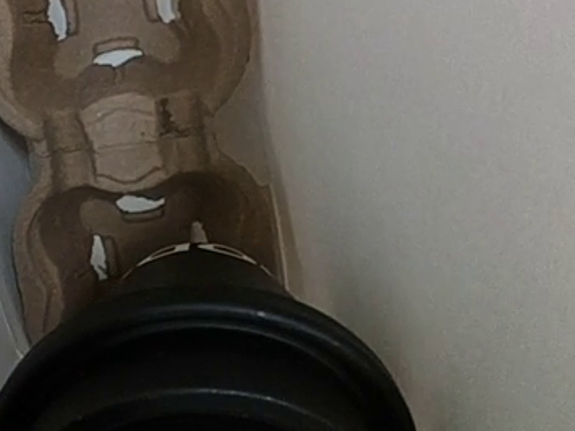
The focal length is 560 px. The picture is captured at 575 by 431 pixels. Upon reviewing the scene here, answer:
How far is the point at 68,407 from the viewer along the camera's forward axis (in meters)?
0.076

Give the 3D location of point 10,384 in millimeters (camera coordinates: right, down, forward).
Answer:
(-46, 29, 83)

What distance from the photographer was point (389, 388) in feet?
0.310

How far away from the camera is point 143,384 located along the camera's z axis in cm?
7.6

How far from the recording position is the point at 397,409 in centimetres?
9.5

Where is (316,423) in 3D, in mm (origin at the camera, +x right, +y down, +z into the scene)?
(5, 31, 79)

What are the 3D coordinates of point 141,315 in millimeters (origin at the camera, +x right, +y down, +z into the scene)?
(-23, 16, 85)

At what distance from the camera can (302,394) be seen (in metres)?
0.082

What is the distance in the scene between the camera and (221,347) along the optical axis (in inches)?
3.39

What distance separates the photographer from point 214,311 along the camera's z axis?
88 millimetres

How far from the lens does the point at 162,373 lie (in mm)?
79

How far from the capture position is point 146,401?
7.5 cm
